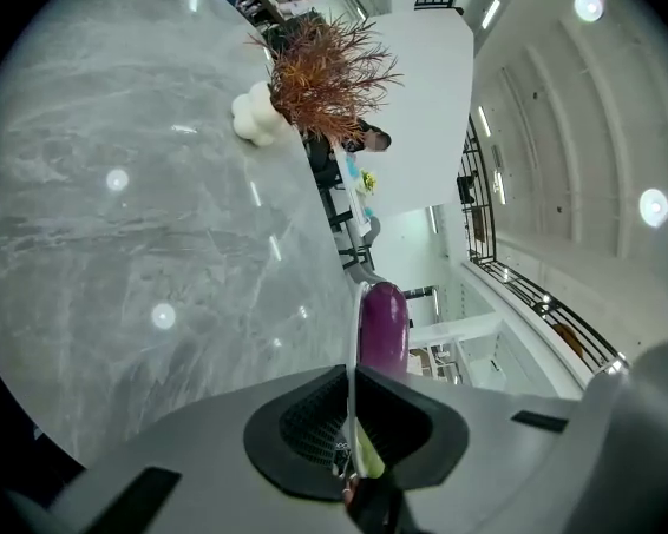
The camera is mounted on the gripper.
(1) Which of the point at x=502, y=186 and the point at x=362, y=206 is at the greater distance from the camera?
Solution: point at x=502, y=186
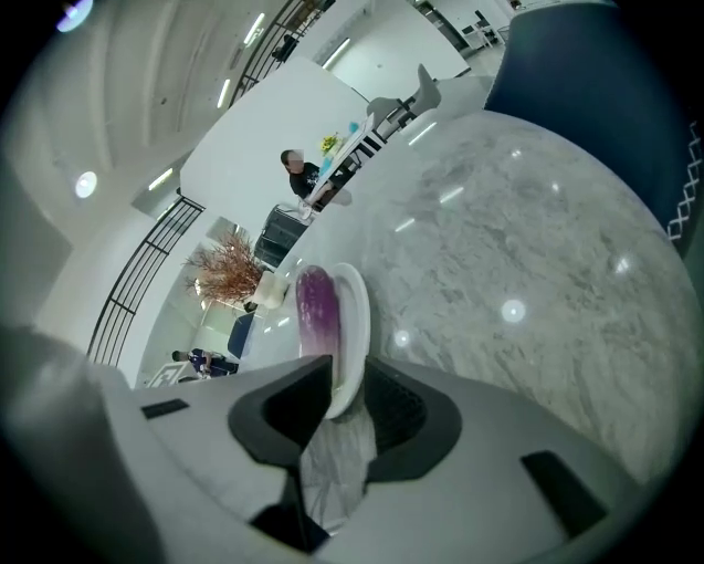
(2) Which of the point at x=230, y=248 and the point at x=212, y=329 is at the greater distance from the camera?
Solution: point at x=212, y=329
